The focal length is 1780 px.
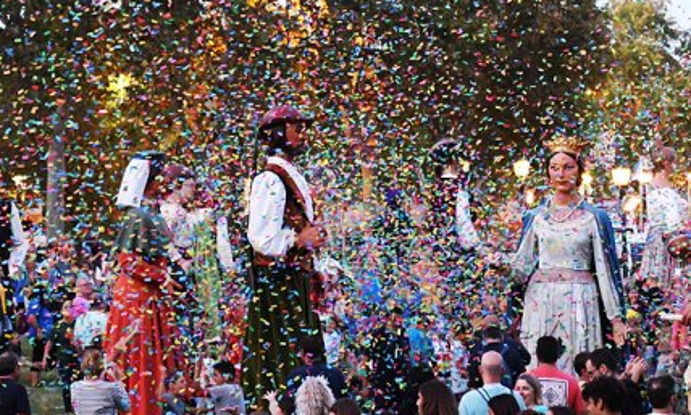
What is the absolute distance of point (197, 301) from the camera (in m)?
16.2

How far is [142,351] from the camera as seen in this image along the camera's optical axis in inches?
595

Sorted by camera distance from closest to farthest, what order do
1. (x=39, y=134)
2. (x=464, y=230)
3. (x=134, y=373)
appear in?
(x=134, y=373)
(x=464, y=230)
(x=39, y=134)

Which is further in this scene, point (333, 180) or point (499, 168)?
point (499, 168)

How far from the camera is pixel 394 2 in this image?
33.7 m

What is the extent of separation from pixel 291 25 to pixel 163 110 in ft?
16.4

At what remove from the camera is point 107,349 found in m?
15.1

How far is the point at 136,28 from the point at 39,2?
165 centimetres

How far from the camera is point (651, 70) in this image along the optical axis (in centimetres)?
6818

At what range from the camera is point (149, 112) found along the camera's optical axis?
26.7 meters

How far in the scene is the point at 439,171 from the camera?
18755 millimetres

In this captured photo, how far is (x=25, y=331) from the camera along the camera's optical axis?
25655 millimetres

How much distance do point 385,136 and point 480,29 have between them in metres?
7.91

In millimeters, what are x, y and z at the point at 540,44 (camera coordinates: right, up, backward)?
(4022, 3370, -36896)

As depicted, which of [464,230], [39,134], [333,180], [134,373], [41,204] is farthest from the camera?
[41,204]

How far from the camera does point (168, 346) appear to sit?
50.1 ft

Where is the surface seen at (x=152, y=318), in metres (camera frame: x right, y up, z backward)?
(-1.64, -0.94, -15.12)

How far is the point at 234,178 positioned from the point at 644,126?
2291 cm

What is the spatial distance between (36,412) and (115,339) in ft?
20.8

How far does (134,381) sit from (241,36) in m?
16.3

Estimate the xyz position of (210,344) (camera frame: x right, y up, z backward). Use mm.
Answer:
(-1197, -1219, -15823)

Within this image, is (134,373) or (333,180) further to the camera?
(333,180)

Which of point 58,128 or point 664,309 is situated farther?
point 58,128
